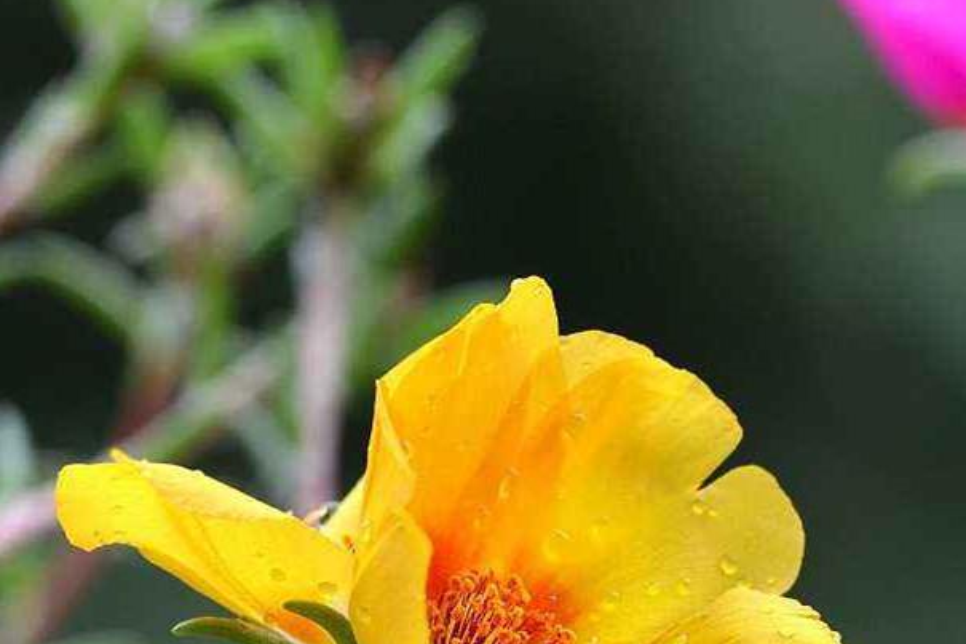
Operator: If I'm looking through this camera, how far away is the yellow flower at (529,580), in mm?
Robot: 166
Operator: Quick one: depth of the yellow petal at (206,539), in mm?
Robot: 158
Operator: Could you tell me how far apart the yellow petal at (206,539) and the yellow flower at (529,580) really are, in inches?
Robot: 0.7
